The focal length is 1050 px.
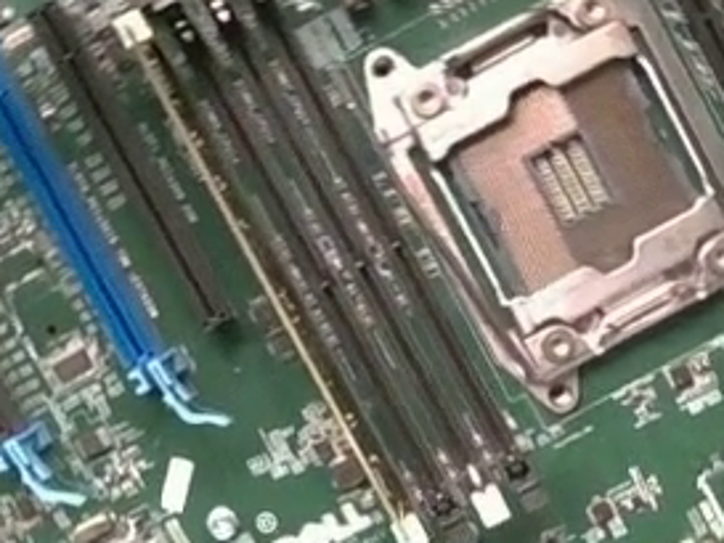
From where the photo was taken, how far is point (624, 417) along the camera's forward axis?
0.265m

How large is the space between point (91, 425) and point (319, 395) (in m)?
0.059

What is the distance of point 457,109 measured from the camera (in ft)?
0.851

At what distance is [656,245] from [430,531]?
9.1 centimetres

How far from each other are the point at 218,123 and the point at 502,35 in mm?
74

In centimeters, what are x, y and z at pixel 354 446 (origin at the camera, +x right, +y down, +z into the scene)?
(-0.2, 4.4, 26.3)

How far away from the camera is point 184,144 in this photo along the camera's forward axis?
0.265 m

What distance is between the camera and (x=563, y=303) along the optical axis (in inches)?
10.22

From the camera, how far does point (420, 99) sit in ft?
0.852

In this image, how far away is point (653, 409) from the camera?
26.5cm

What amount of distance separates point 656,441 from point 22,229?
0.171m

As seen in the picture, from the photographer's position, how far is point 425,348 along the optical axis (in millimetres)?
264

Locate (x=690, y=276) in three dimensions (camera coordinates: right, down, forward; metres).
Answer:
(0.082, 0.001, 0.260)

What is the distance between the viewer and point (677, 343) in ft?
0.868

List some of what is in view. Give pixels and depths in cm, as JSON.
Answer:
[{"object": "empty socket", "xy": [566, 202], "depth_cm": 26.3}, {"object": "Dell logo", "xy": [316, 539], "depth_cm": 26.6}]
